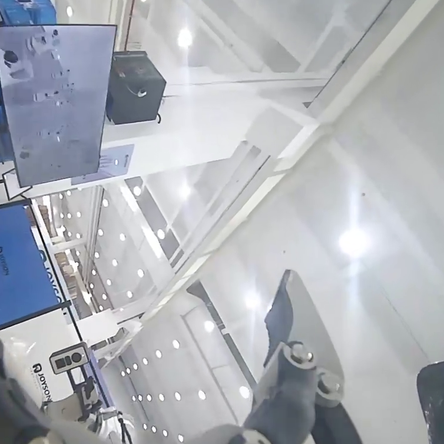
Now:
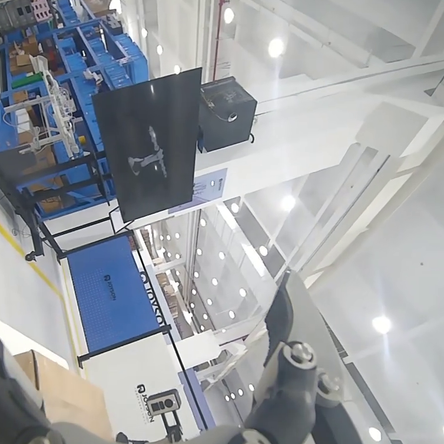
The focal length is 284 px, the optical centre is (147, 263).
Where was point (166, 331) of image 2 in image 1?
[66, 309]
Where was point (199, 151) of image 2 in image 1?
[108, 120]
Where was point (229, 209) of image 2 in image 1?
[132, 191]
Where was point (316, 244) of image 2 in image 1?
[206, 230]
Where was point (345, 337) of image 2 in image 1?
[223, 311]
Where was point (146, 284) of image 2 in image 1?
[46, 262]
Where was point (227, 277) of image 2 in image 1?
[126, 258]
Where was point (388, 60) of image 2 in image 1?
[277, 71]
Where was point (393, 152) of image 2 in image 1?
[272, 153]
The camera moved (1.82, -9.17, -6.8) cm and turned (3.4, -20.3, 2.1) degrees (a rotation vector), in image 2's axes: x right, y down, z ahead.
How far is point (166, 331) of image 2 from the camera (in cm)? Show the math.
Match in image 1: (66, 309)
Lens distortion: small
Corrected for the turn = (66, 309) rotated by (-3.4, 20.3, -2.1) degrees = (170, 326)
Shift in y = 326 - 331 = -5 px, too small to triangulate
Depth by eye ≈ 327.8 cm
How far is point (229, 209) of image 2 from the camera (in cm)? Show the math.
Match in image 1: (132, 191)
Lens distortion: small
Corrected for the turn = (132, 191) rotated by (-3.4, 20.3, -2.1) degrees = (232, 205)
Shift in y = 205 - 209 = -4 px, too small to triangulate
Depth by eye ≈ 583.0 cm
